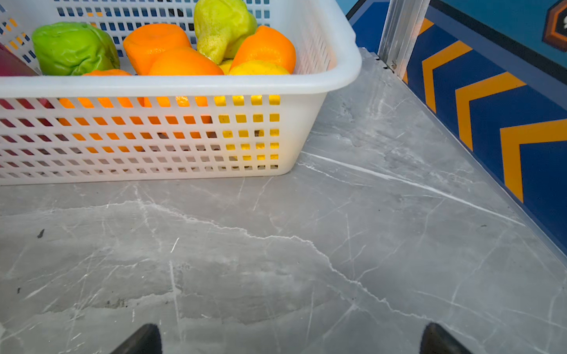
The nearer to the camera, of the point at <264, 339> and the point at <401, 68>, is the point at <264, 339>.
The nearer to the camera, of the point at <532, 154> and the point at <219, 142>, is the point at <219, 142>.
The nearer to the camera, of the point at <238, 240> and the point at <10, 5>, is the point at <238, 240>.
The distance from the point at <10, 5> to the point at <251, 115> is thirteen inches.
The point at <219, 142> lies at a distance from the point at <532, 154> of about twelve inches.
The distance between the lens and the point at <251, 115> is seven inches.
